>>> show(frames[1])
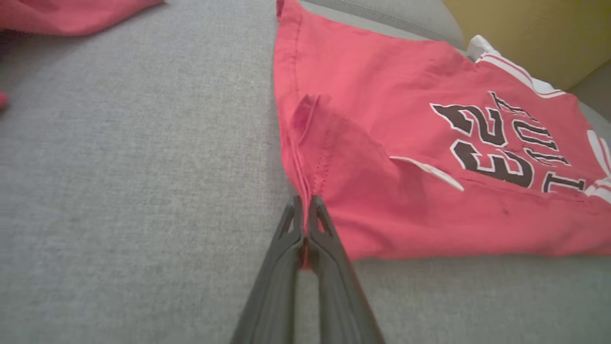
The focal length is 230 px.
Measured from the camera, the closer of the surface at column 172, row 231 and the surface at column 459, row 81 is the surface at column 172, row 231.
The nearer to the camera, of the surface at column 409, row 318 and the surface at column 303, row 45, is the surface at column 409, row 318.
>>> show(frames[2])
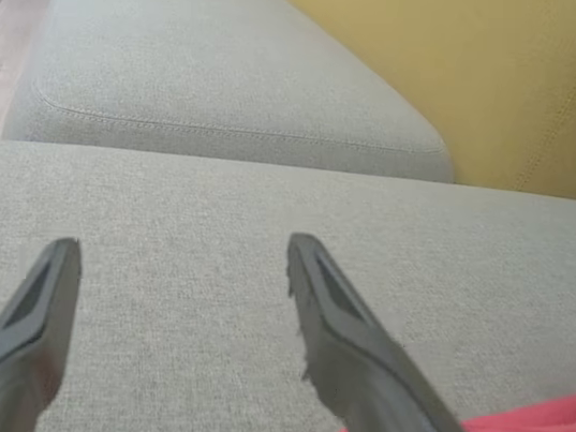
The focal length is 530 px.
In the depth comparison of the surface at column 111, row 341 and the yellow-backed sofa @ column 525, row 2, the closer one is the surface at column 111, row 341.
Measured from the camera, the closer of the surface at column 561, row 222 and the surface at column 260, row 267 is the surface at column 260, row 267.
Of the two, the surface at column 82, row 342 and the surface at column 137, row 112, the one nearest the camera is the surface at column 82, row 342.
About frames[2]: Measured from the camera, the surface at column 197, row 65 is 651 mm away.
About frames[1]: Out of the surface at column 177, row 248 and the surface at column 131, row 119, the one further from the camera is the surface at column 131, row 119.
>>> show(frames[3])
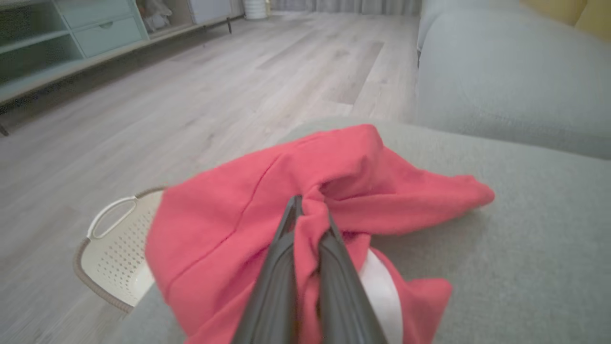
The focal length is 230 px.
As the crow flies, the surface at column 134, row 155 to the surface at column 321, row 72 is 1115 mm.
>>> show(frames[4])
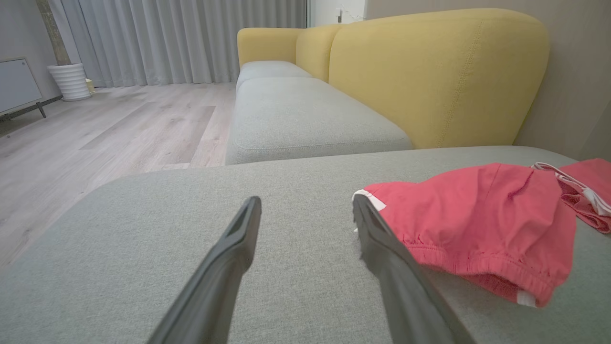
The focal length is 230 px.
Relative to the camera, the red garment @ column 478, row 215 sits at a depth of 223 mm.
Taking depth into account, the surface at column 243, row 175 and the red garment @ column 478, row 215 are 341 mm apart.
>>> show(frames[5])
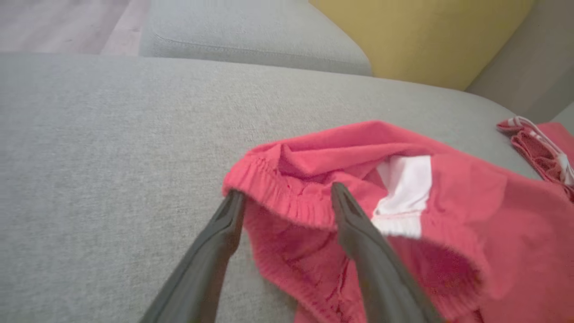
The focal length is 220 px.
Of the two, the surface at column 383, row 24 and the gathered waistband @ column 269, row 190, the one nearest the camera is the gathered waistband @ column 269, row 190.
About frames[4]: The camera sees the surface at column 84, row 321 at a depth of 197 mm.
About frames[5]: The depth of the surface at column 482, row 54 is 566 mm.
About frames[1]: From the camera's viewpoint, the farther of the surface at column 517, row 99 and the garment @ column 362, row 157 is the surface at column 517, row 99.
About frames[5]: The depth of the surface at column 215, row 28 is 437 mm.
